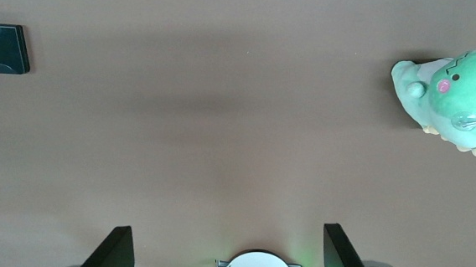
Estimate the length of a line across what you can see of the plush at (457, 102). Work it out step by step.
Physical size ≈ 12.2 cm
Edges: (451, 58), (465, 150)
Apparent size = √((465 − 451)² + (150 − 58)²) = 93 px
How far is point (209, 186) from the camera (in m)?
0.643
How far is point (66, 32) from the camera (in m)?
0.545
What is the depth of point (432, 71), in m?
0.456
